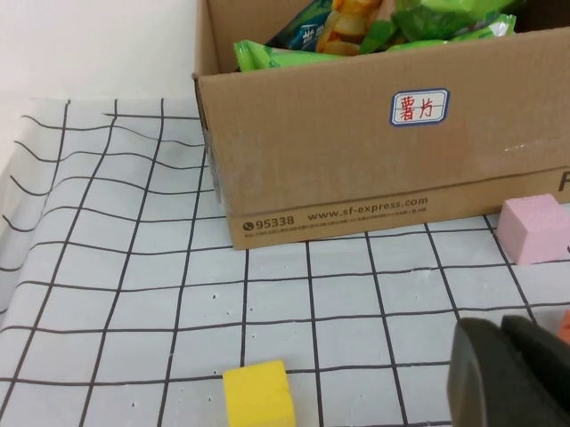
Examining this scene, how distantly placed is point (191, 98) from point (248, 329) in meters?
0.328

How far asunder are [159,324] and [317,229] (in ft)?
0.462

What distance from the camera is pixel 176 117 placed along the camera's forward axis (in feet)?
1.945

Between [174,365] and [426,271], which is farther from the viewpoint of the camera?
[426,271]

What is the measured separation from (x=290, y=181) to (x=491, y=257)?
0.538 ft

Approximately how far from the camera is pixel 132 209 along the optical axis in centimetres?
48.6

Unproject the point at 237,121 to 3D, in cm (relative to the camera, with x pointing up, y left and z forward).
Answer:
(6.5, 2.9, 34.9)

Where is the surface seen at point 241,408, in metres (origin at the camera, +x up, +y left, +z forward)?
(-0.105, 0.022, 0.301)

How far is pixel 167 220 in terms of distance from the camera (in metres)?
0.474

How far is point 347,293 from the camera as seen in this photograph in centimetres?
39.7

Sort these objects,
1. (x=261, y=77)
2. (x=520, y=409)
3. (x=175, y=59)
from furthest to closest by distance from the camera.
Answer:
(x=175, y=59), (x=261, y=77), (x=520, y=409)

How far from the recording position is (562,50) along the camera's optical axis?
0.349 metres

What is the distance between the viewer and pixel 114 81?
595mm

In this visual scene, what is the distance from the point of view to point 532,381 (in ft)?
0.275

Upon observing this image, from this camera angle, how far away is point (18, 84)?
59.4cm

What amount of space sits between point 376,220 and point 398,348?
0.114 meters

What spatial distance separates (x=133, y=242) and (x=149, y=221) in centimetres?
2.7

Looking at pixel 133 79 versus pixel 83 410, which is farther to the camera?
pixel 133 79

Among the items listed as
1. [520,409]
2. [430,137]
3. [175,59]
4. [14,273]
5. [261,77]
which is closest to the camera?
[520,409]

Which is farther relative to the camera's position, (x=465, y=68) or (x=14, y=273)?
(x=14, y=273)

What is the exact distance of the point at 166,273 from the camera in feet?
1.392

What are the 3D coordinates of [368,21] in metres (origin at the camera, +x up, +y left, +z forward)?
(0.166, -0.072, 0.452)

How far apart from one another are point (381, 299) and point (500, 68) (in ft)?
0.572
